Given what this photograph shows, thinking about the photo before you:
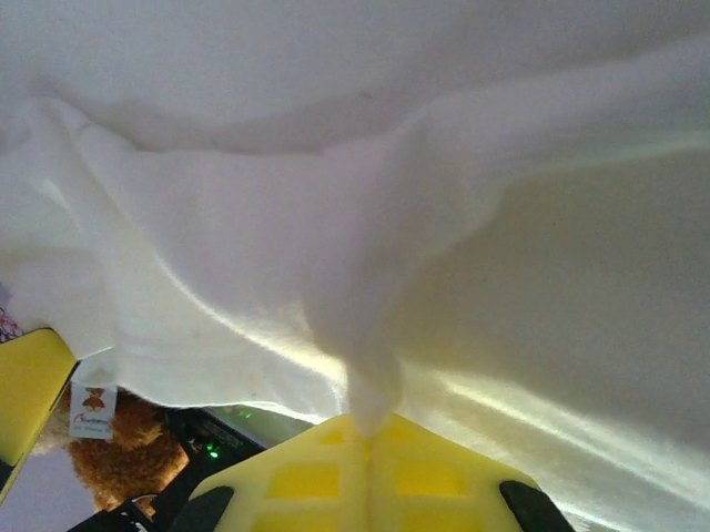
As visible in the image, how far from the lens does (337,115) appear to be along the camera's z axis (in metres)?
0.09

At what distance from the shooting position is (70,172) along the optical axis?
5.53 inches

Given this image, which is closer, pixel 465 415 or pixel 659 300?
pixel 659 300

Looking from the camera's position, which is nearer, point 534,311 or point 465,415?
point 534,311

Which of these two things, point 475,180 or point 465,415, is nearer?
point 475,180

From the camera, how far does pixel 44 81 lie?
0.431 feet

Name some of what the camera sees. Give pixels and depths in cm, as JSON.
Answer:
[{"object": "brown teddy bear", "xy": [117, 449], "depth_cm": 35.1}, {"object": "white cloth", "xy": [334, 222], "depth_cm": 9.4}]

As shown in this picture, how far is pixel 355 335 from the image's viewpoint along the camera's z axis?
102 millimetres

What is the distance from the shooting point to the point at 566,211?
0.244ft

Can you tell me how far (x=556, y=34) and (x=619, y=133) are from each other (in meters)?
0.02

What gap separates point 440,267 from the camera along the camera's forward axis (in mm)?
90

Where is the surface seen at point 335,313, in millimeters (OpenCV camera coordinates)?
(-5, 11, 101)

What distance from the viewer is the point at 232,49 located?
0.314ft

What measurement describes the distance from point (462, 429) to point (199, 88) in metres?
0.11

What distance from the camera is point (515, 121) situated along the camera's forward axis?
6.9 centimetres

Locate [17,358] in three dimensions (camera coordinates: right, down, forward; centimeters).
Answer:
(-11.0, 3.0, 13.7)
